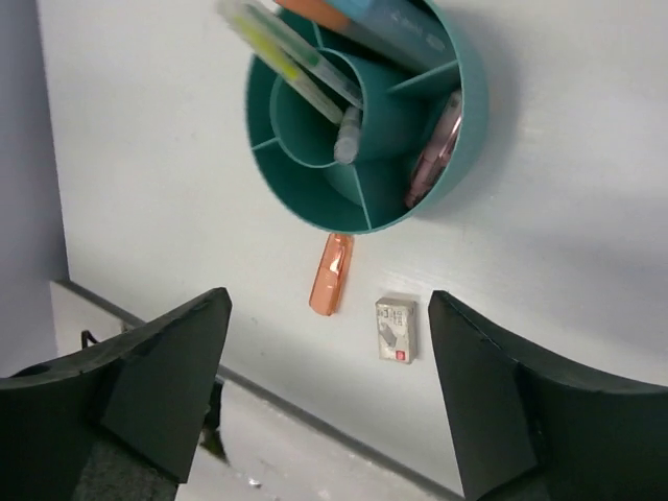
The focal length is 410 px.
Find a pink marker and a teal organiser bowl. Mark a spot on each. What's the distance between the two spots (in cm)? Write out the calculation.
Pink marker: pixel (436, 153), depth ~ 26.4 cm
Teal organiser bowl: pixel (390, 140), depth ~ 24.8 cm
Difference across the image ~ 3.2 cm
Depth difference = 26.4 - 24.8 = 1.6 cm
Distance = sqrt(difference across the image**2 + depth difference**2) = sqrt(3.2**2 + 1.6**2) = 3.6 cm
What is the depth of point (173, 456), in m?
0.104
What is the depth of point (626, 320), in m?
0.274
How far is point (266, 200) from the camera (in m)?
0.409
